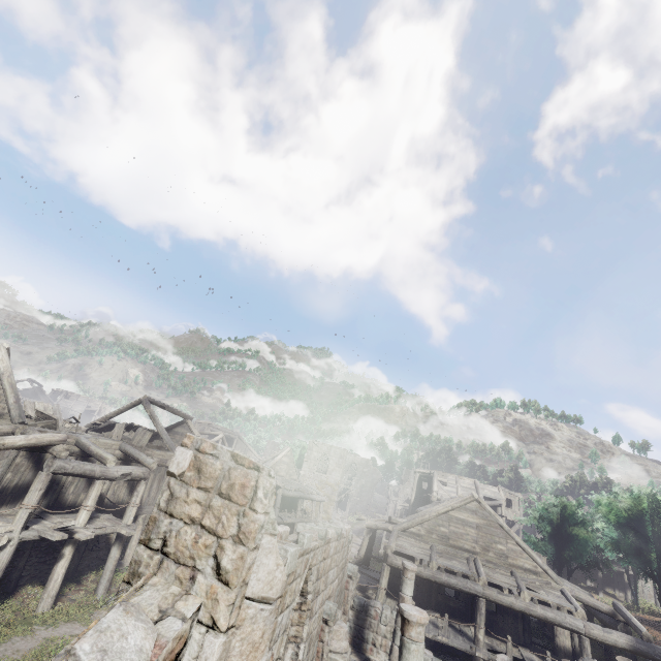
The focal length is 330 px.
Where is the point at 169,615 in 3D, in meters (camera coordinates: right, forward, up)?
(-1.52, 3.13, -2.70)

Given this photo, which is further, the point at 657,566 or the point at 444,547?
the point at 657,566

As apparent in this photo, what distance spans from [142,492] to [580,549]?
98.6ft

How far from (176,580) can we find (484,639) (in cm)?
1979

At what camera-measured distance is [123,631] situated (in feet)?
8.96

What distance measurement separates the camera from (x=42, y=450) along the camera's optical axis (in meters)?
13.4

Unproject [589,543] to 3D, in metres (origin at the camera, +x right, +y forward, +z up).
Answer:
(18.82, 24.05, -15.52)

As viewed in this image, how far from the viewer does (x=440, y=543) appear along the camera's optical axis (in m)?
19.0

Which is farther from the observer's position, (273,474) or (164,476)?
(164,476)

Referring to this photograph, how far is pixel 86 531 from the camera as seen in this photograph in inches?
494

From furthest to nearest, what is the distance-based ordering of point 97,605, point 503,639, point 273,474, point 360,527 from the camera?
point 360,527 > point 503,639 > point 97,605 > point 273,474

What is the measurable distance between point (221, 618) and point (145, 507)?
18889 mm

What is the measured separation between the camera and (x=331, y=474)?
48.7m

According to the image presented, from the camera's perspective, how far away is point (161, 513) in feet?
12.4

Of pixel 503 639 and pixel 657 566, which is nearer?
pixel 503 639

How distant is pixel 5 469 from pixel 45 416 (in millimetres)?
3707

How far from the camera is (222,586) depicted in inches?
132

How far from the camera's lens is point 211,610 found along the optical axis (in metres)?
3.29

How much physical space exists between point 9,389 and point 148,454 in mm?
7127

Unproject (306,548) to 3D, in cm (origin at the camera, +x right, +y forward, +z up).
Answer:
(-52, 714, -472)

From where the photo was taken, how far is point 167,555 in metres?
3.58

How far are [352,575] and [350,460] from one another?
59.9 metres

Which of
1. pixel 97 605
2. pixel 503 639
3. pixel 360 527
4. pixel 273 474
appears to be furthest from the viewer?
pixel 360 527
